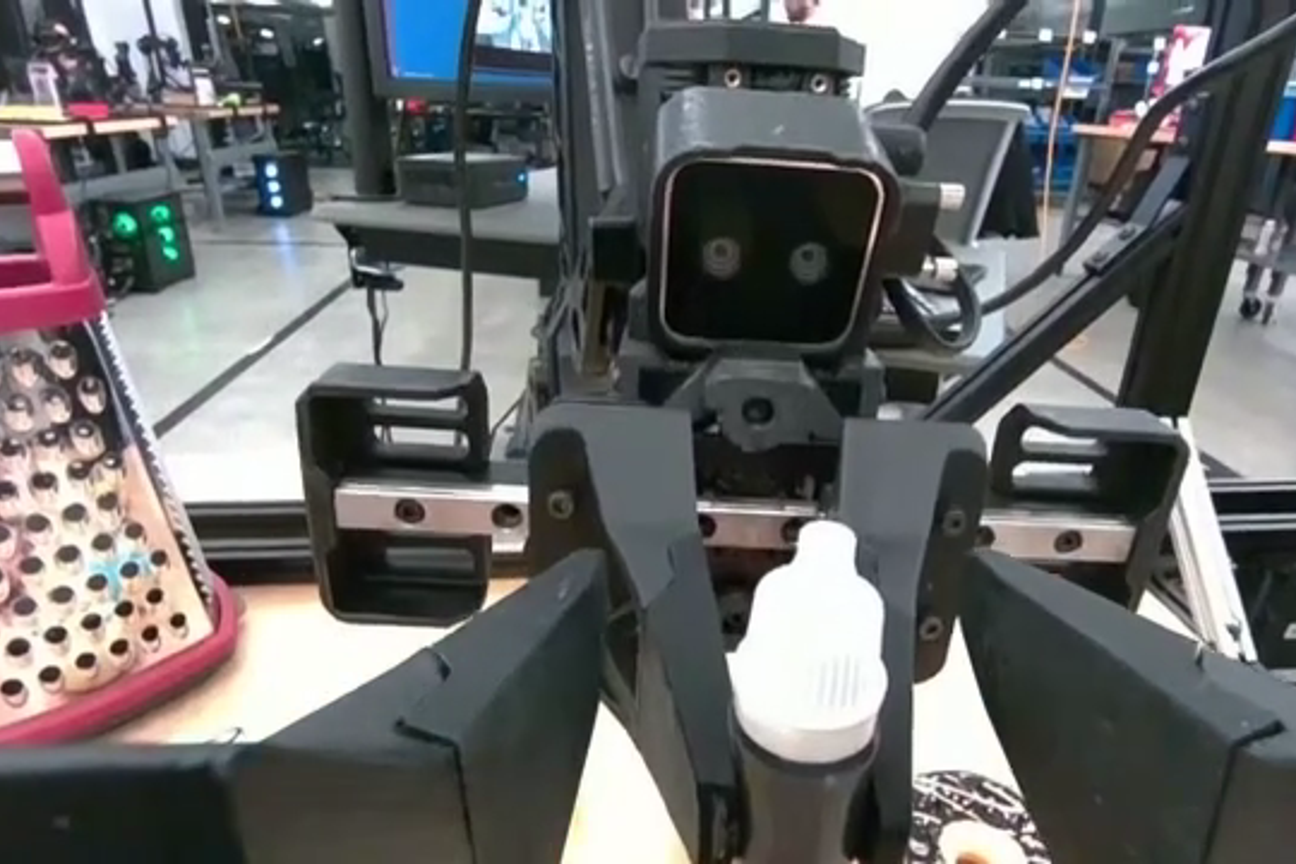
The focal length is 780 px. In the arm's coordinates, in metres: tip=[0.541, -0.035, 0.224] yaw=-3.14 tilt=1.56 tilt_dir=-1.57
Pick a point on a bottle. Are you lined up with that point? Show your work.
Bottle: pixel (812, 673)
Going straight down, the gripper lands at: (781, 575)
Gap right in the picture ≈ 0.002 m
Gap up in the picture ≈ -0.022 m
Picture right, in the arm's axes = (cos(yaw), sin(yaw)) = (cos(-3.14), sin(-3.14)) = (-1.000, -0.002)
Picture up, in the arm's axes = (-sin(yaw), cos(yaw)) = (0.002, -1.000)
Move = gap right * picture right + gap up * picture up = 0.002 * (-1.000, -0.002) + (-0.022) * (0.002, -1.000) = (-0.002, 0.022) m
Target = tip + move = (0.541, -0.035) + (-0.002, 0.022) = (0.539, -0.013) m
Length of the move = sqrt((-0.002)^2 + 0.022^2) = 0.022 m
Lined up (within 0.02 m)? 0.022 >= 0.02, so no
